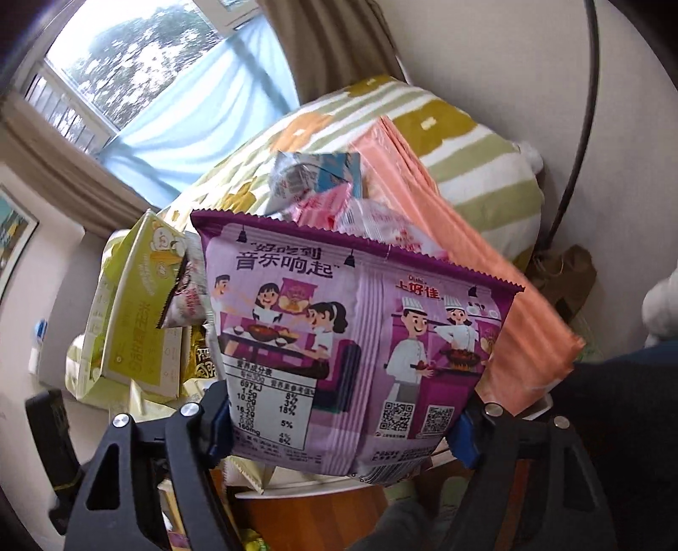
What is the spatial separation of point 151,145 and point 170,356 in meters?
1.42

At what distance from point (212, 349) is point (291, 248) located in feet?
0.36

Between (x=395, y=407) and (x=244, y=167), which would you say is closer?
(x=395, y=407)

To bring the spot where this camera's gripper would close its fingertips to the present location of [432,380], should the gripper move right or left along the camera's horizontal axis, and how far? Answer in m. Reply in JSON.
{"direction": "right", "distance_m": 0.026}

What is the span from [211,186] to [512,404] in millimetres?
1196

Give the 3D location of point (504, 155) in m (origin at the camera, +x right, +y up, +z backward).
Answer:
(0.335, 0.273, -0.402)

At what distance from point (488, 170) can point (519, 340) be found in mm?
430

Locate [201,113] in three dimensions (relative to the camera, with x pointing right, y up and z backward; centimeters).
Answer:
(-73.2, 93.4, -100.2)

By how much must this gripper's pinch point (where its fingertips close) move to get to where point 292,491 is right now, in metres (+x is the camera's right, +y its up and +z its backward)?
(-0.040, -0.128, -0.033)

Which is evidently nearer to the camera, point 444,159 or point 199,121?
point 444,159

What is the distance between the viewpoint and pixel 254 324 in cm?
7.0

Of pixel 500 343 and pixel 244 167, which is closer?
pixel 500 343

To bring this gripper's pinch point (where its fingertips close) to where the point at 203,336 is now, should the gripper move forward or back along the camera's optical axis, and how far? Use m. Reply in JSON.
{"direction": "forward", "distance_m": 0.098}

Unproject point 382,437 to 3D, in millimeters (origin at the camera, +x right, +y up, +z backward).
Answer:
(13, -45, -69)

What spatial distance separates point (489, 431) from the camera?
64mm

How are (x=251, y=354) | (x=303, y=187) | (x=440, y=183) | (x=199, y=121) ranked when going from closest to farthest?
(x=251, y=354), (x=303, y=187), (x=440, y=183), (x=199, y=121)

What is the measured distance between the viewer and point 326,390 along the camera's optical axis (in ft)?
0.23

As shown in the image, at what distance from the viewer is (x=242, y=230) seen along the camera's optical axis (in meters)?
0.07

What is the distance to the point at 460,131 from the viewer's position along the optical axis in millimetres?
479

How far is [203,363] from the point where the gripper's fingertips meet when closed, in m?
0.15

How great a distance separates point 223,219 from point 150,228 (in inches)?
13.87

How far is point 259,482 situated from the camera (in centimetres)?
12.3

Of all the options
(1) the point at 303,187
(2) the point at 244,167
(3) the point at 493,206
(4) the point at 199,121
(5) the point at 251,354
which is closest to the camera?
(5) the point at 251,354

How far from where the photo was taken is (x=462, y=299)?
0.257 feet

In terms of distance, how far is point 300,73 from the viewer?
2.953 feet

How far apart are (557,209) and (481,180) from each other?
33.3cm

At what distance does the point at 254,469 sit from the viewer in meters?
0.13
